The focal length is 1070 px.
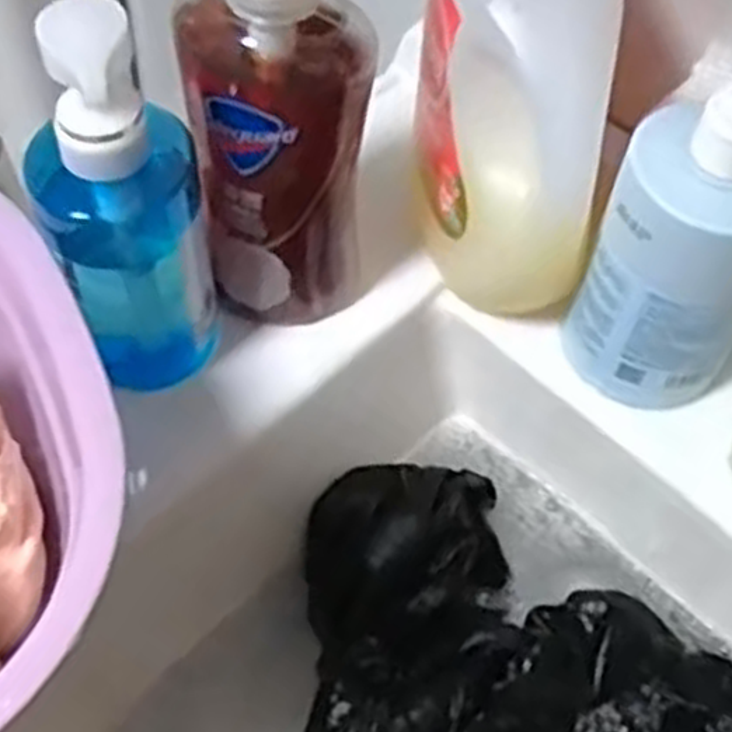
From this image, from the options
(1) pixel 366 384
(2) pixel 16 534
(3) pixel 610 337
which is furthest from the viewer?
(1) pixel 366 384

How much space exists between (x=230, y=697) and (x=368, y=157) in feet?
0.972

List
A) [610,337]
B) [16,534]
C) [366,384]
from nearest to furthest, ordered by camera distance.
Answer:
[16,534], [610,337], [366,384]

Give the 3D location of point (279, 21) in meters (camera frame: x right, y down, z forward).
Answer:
(-0.033, -0.131, 0.400)

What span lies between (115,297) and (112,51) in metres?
0.167

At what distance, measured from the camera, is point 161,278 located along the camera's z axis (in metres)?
0.487

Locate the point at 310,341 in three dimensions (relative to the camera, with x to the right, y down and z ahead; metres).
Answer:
(-0.027, -0.012, 0.516)

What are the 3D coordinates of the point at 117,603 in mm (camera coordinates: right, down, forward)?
(-117, 111, 502)

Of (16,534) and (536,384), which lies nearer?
(16,534)

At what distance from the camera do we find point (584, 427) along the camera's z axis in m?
0.540

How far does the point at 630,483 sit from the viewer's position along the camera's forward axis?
533 millimetres

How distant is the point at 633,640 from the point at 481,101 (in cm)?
25.3

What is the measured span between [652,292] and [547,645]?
17.4 centimetres

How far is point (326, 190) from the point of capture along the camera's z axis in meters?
0.453

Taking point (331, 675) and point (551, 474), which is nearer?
point (331, 675)

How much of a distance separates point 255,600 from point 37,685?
216 mm

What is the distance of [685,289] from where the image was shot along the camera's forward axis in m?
0.443

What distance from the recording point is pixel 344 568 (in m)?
0.515

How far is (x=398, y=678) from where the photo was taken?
51.3 cm

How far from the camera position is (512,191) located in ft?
1.513

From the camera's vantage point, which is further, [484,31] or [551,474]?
[551,474]

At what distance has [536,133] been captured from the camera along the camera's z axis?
17.14 inches

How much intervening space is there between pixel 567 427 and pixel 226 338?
17.7 cm
